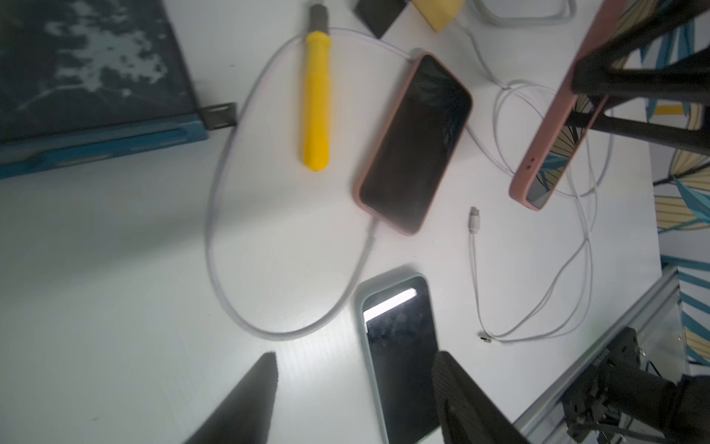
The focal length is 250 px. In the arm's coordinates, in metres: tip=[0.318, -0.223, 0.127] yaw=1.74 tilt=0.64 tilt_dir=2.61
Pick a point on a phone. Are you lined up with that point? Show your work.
Phone: at (398, 184)
Where the gripper would land, going straight down: (294, 290)
Offset right in the picture ~ 0.088 m
Offset up in the picture ~ 0.080 m
Picture right, in the arm's axes = (cos(yaw), sin(yaw)) = (cos(1.74), sin(1.74)) = (-0.168, 0.986)
Picture up, in the arm's axes = (-sin(yaw), cos(yaw)) = (-0.986, -0.168)
Move = offset right * picture right + offset up * picture up = 0.088 * (-0.168, 0.986) + 0.080 * (-0.986, -0.168) = (-0.094, 0.073) m
Goal = tip + move = (0.318, -0.223) + (-0.094, 0.073) = (0.224, -0.150) m
Length of the move = sqrt((-0.094)**2 + 0.073**2) = 0.119 m
Lined up (within 0.02 m)? 0.119 >= 0.02, so no
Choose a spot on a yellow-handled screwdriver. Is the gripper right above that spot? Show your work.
Yellow-handled screwdriver: at (316, 97)
Where the gripper would land, going straight down: (294, 290)
Offset right in the picture ~ 0.014 m
Offset up in the picture ~ 0.136 m
Picture right, in the arm's axes = (cos(yaw), sin(yaw)) = (cos(1.74), sin(1.74)) = (-0.168, 0.986)
Picture up, in the arm's axes = (-sin(yaw), cos(yaw)) = (-0.986, -0.168)
Move = offset right * picture right + offset up * picture up = 0.014 * (-0.168, 0.986) + 0.136 * (-0.986, -0.168) = (-0.136, -0.009) m
Goal = tip + move = (0.318, -0.223) + (-0.136, -0.009) = (0.182, -0.232) m
Length of the move = sqrt((-0.136)**2 + (-0.009)**2) = 0.136 m
Lined up (within 0.02 m)? 0.136 >= 0.02, so no
